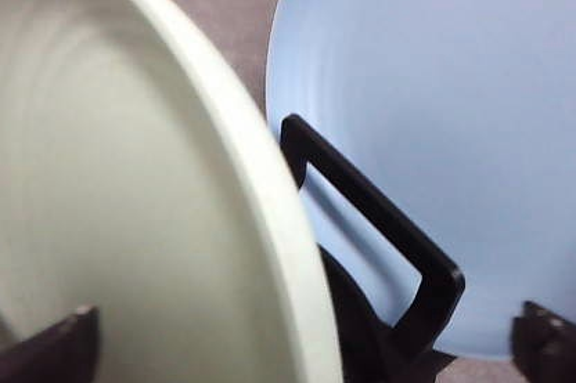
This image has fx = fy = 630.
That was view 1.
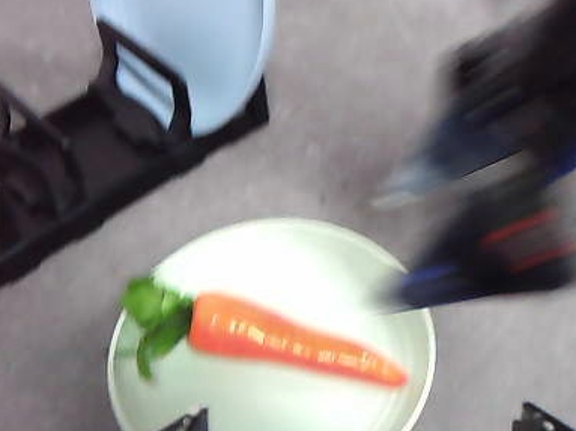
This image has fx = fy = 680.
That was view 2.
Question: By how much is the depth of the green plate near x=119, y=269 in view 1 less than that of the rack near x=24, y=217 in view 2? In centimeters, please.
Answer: 28.8 cm

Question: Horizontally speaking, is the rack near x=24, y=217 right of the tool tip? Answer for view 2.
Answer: no

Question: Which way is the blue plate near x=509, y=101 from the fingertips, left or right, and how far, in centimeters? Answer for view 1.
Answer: right: 7.6 cm

